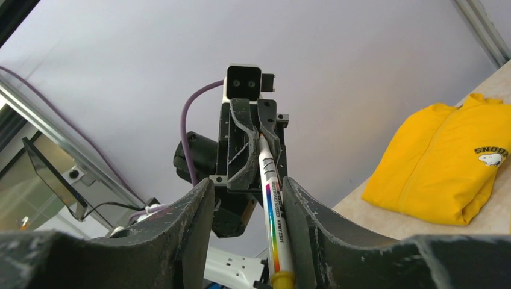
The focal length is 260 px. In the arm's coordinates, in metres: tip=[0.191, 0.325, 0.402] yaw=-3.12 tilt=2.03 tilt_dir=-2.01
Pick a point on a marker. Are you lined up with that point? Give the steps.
Marker: at (279, 257)
Spot straight below the gripper: (262, 196)
Error right in the picture ≈ -0.003 m
Error up in the picture ≈ -0.040 m
Picture right, in the arm's axes = (cos(yaw), sin(yaw)) = (cos(-3.12), sin(-3.12)) = (-1.000, -0.022)
Picture up, in the arm's axes = (-sin(yaw), cos(yaw)) = (0.022, -1.000)
Move = error right · picture right + error up · picture up = -0.003 · (-1.000, -0.022) + (-0.040) · (0.022, -1.000) = (0.002, 0.040) m
Goal = tip + move = (0.191, 0.325) + (0.002, 0.040) = (0.193, 0.365) m
Length of the move = √(0.002² + 0.040²) = 0.040 m
Lined up (within 0.02 m)? 0.040 ≥ 0.02, so no
